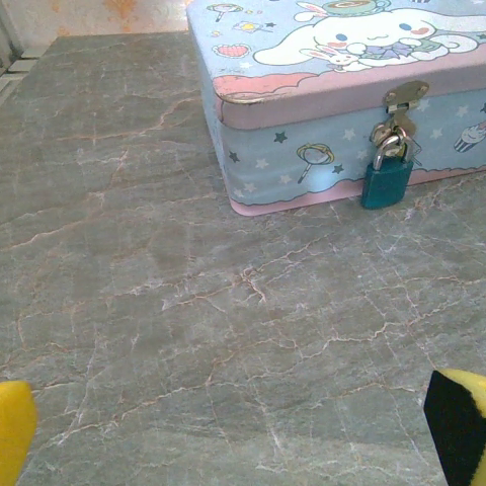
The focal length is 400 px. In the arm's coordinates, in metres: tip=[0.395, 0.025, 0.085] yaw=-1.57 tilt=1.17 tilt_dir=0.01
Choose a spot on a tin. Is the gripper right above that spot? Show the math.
Tin: at (310, 152)
Spot straight below the gripper: (239, 464)
Error right in the picture ≈ 0.041 m
Error up in the picture ≈ 0.131 m
Picture right, in the arm's axes = (cos(yaw), sin(yaw)) = (cos(-1.57), sin(-1.57)) = (0.001, -1.000)
Picture up, in the arm's axes = (-sin(yaw), cos(yaw)) = (1.000, 0.001)
Move = error right * picture right + error up * picture up = 0.041 * (0.001, -1.000) + 0.131 * (1.000, 0.001) = (0.131, -0.041) m
New position = tip + move = (0.395, 0.025) + (0.131, -0.041) = (0.526, -0.016) m
Distance to move = sqrt(0.131^2 + (-0.041)^2) = 0.137 m
Lined up (within 0.02 m)? 0.137 >= 0.02, so no
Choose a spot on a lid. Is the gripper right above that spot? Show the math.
Lid: at (310, 76)
Spot straight below the gripper: (239, 464)
Error right in the picture ≈ 0.039 m
Error up in the picture ≈ 0.141 m
Picture right, in the arm's axes = (cos(yaw), sin(yaw)) = (cos(-1.57), sin(-1.57)) = (0.001, -1.000)
Picture up, in the arm's axes = (-sin(yaw), cos(yaw)) = (1.000, 0.001)
Move = error right * picture right + error up * picture up = 0.039 * (0.001, -1.000) + 0.141 * (1.000, 0.001) = (0.141, -0.039) m
New position = tip + move = (0.395, 0.025) + (0.141, -0.039) = (0.536, -0.014) m
Distance to move = sqrt(0.141^2 + (-0.039)^2) = 0.146 m
Lined up (within 0.02 m)? 0.146 >= 0.02, so no
